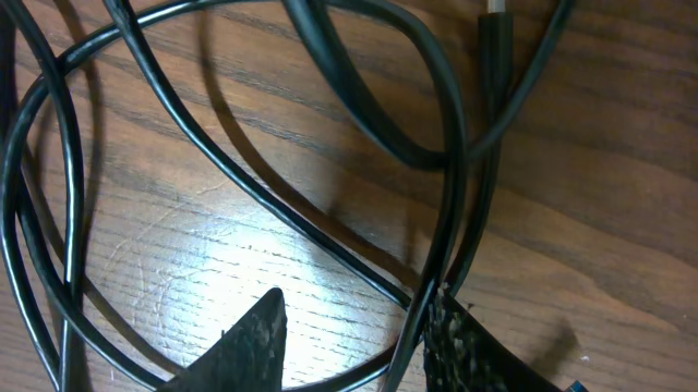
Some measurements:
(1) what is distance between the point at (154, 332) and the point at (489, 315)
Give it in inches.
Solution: ~4.8 inches
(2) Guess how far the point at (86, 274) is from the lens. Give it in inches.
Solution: ~5.0 inches
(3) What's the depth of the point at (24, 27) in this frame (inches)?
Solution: ~4.3 inches
